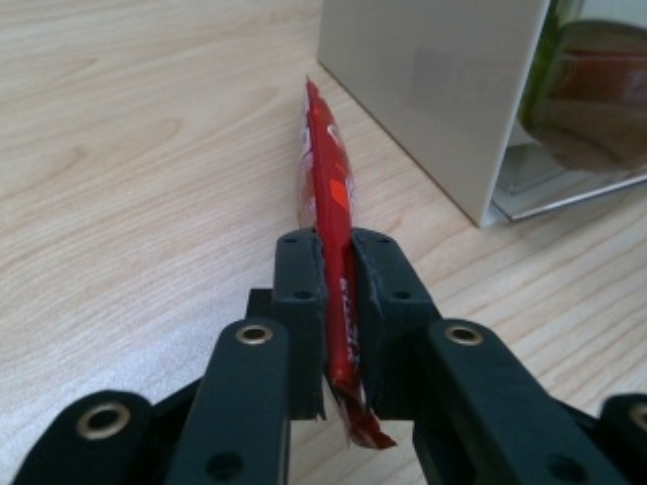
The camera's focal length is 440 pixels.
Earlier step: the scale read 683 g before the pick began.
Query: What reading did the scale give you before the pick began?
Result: 683 g
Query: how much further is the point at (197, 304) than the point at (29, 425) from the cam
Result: 1.1 in.
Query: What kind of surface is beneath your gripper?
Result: It is a light surface with a wood-grain pattern.
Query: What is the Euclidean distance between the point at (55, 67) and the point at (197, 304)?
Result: 5.9 in.
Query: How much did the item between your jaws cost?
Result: I can't tell its price from the photo.
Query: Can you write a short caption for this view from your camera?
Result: A dark gripper pinches a slim red packet beside a pale box with a clear panel.
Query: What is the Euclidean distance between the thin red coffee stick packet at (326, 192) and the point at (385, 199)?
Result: 2.4 in.
